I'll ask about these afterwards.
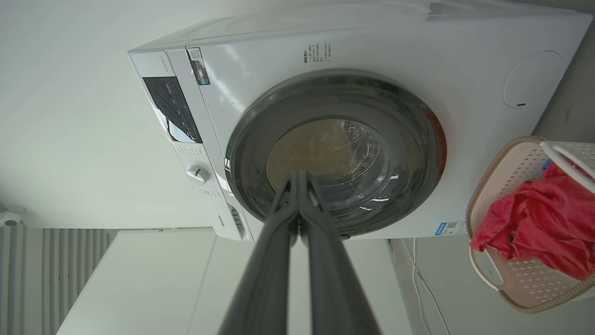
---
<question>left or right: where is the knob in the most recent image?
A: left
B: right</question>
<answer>A</answer>
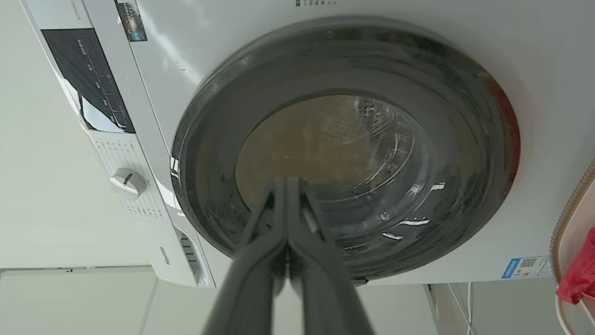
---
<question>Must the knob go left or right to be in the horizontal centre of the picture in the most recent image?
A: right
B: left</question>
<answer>A</answer>
